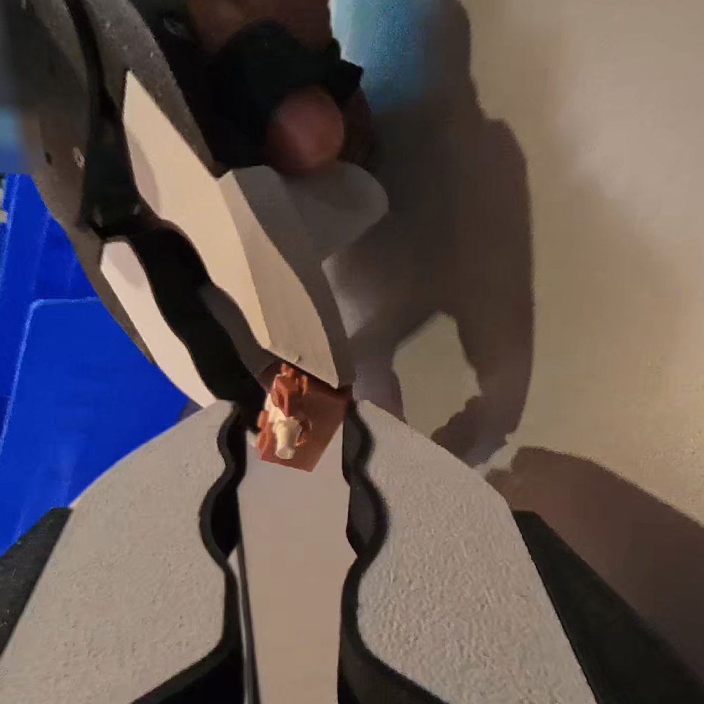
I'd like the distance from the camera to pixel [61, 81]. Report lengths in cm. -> About 17.4 cm
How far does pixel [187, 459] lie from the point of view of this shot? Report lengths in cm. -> About 10.1 cm
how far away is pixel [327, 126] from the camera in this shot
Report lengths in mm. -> About 164 mm
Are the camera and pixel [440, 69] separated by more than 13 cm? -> Yes
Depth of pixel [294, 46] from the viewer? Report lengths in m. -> About 0.169 m
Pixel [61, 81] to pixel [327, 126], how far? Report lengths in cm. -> About 7.8 cm
